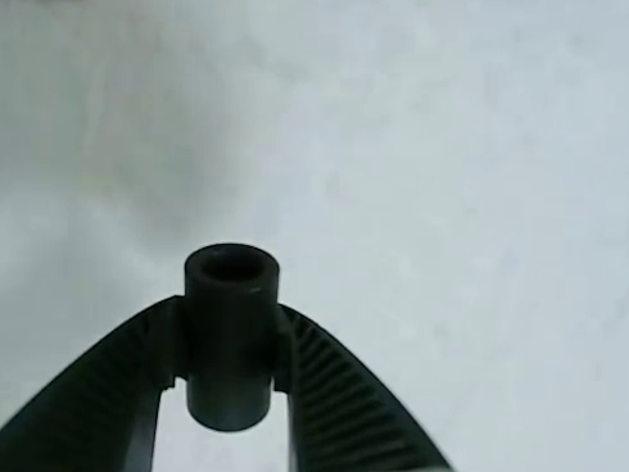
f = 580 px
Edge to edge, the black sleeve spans 2.1 cm.
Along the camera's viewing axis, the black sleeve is 11.9 cm out.
